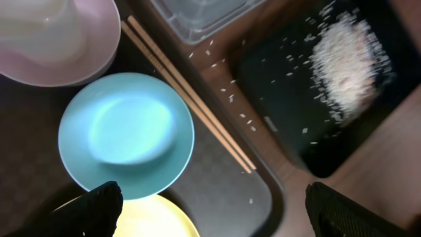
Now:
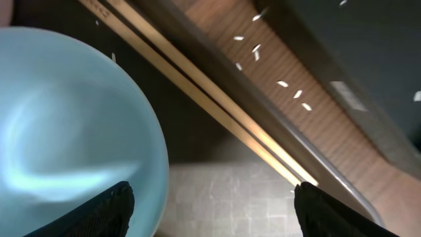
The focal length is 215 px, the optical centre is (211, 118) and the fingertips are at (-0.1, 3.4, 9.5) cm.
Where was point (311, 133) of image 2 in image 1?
[255, 142]
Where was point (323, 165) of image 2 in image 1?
[259, 160]
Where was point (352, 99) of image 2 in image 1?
[272, 125]
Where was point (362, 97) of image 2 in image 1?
[276, 125]
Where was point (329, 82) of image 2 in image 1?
[263, 117]
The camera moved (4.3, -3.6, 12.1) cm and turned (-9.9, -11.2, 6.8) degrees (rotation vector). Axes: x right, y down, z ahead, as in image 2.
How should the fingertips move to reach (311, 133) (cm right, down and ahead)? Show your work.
In image 1: (255, 142)
Lens distortion: small
Without the rotation = (255, 142) rotated by (9.9, 11.2, -6.8) degrees = (302, 97)
Shift in y = 97 - 133 = -36 px
Pixels from centre = 97 - 118 = -21 px
Depth = (focal length * move down - pixels from centre * move ahead) / shift = (215 * (-3.6) - (-21) * 12.1) / (-36) = (-774 - (-254.1)) / (-36) = -519.9 / (-36) = 14.4 cm
Right of the camera = (x - centre x) * depth / focal length = (311 - 211) * 14.4 / 215 = 6.7 cm
Down from the camera = (y - centre y) * depth / focal length = (133 - 118) * 14.4 / 215 = 1.0 cm
From the fingertips = (right, down, depth) - fingertips = (6.7, 1.0, 14.4) - (-0.1, 3.4, 9.5) = (6.8, -2.4, 4.9) cm
Is that point where the fingertips would close? no
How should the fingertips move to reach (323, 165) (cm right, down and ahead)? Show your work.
In image 1: (259, 160)
Lens distortion: small
Without the rotation = (259, 160) rotated by (9.9, 11.2, -6.8) degrees = (307, 115)
Shift in y = 115 - 165 = -50 px
Pixels from centre = 115 - 118 = -3 px
Depth = (focal length * move down - pixels from centre * move ahead) / shift = (215 * (-3.6) - (-3) * 12.1) / (-50) = (-774 - (-36.3)) / (-50) = -737.7 / (-50) = 14.8 cm
Right of the camera = (x - centre x) * depth / focal length = (323 - 211) * 14.8 / 215 = 7.7 cm
Down from the camera = (y - centre y) * depth / focal length = (165 - 118) * 14.8 / 215 = 3.2 cm
From the fingertips = (right, down, depth) - fingertips = (7.7, 3.2, 14.8) - (-0.1, 3.4, 9.5) = (7.8, -0.2, 5.3) cm
Is that point where the fingertips would close? no
